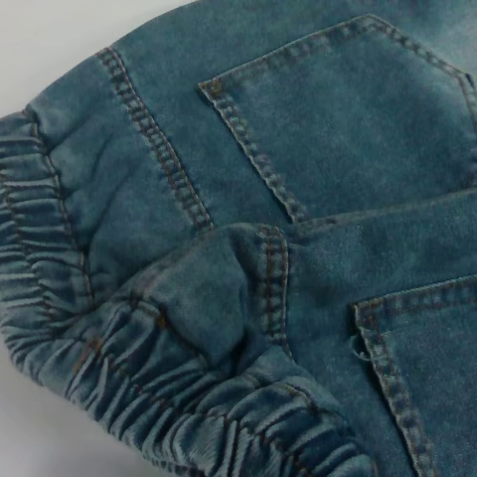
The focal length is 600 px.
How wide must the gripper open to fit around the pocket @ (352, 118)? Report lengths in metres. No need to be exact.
0.14

